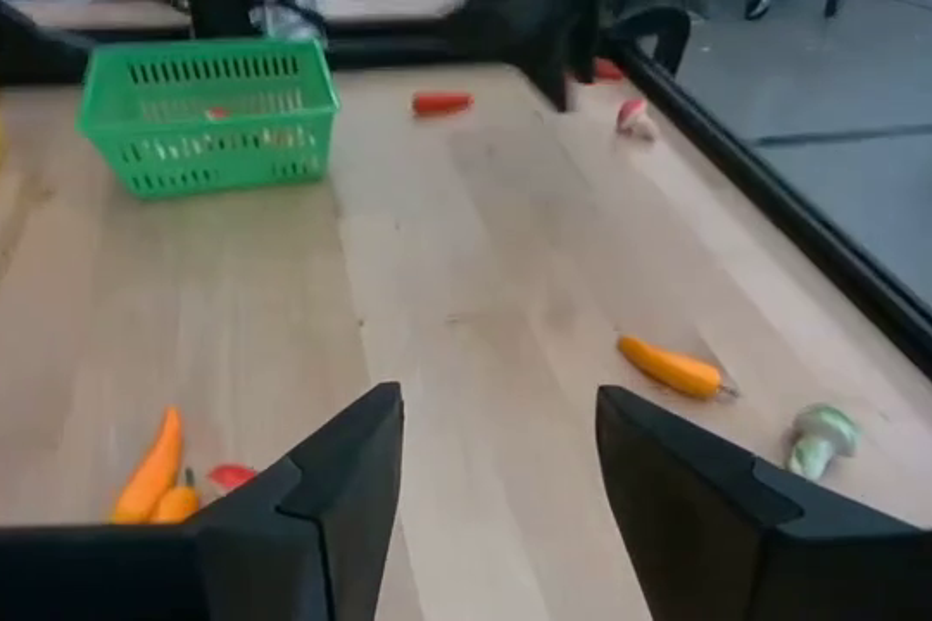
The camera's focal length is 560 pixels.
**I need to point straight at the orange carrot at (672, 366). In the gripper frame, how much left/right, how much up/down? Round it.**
Move 0.10 m to the right and 0.07 m down.

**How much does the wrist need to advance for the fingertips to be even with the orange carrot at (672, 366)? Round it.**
Roughly 0.16 m.

